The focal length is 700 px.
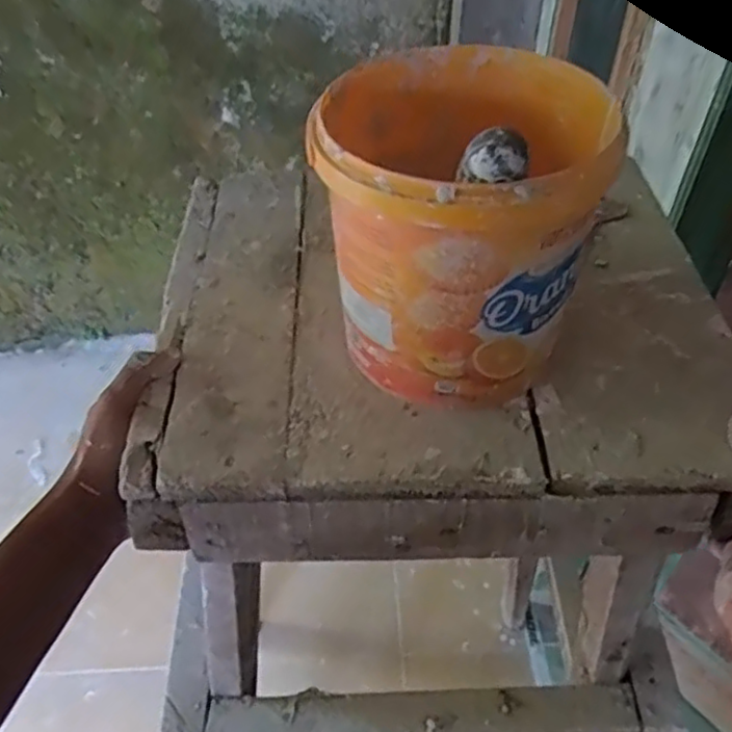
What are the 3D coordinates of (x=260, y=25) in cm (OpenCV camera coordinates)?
(-21.6, -69.7, 142.9)

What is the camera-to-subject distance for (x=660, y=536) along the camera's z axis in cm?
43.3

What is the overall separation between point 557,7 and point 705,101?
595 mm

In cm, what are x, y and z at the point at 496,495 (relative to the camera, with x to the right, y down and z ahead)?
(7.6, 7.5, 40.7)

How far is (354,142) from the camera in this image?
1.433ft

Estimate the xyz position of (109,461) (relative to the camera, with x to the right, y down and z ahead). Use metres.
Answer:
(-0.154, 0.057, 0.420)

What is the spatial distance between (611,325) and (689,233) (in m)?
0.46

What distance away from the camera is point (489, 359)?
0.40 meters

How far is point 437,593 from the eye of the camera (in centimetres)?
153.4

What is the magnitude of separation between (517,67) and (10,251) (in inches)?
66.96

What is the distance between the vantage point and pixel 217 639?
0.57m

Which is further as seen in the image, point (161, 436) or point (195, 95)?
point (195, 95)

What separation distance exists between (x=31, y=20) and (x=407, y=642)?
4.889 feet

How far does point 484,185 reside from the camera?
319 mm

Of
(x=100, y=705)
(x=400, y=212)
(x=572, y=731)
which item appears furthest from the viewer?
(x=100, y=705)

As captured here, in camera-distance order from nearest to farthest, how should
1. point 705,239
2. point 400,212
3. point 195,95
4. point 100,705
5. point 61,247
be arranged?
point 400,212, point 705,239, point 100,705, point 195,95, point 61,247

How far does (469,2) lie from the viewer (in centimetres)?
131.6

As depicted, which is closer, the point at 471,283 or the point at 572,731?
the point at 471,283

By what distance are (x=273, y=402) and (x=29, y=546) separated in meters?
0.16

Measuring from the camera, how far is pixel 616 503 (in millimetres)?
413

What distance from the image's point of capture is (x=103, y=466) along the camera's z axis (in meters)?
0.42

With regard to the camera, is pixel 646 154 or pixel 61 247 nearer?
pixel 646 154

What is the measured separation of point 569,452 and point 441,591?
1207mm
